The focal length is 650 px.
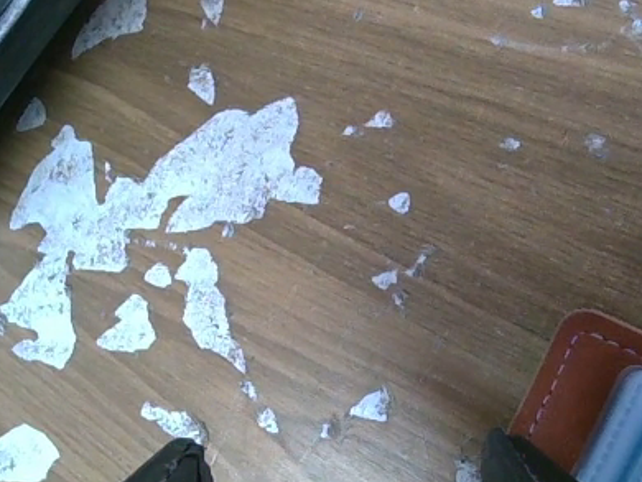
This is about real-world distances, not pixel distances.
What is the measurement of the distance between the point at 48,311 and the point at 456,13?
12.6cm

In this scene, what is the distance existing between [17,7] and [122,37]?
0.030m

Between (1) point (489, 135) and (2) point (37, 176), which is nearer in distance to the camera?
(1) point (489, 135)

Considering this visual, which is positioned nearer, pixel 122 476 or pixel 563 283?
pixel 563 283

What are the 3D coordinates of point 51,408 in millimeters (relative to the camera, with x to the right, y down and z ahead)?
(-70, 44, 170)

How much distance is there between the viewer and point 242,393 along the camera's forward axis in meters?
0.145

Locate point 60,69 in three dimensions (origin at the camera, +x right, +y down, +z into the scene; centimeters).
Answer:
(-7.1, -4.6, 17.8)

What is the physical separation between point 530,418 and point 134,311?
9.7 cm

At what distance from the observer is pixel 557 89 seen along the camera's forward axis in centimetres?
12.0

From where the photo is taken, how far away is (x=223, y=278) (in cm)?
15.0

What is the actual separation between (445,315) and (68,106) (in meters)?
0.116

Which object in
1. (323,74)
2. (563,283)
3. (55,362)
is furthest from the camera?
(55,362)

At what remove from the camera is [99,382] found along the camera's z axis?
0.536 ft

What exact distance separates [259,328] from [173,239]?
3.2cm

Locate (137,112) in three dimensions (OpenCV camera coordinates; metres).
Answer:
(-0.046, -0.032, 0.164)

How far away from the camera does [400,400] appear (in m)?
0.129

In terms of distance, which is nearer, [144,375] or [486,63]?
[486,63]

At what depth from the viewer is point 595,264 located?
0.377 feet

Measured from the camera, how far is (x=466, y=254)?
0.125 m

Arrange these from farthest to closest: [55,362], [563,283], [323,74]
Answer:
[55,362] > [323,74] > [563,283]

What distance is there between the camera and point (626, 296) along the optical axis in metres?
0.112

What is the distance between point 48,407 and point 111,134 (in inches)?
2.89

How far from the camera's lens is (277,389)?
0.464ft
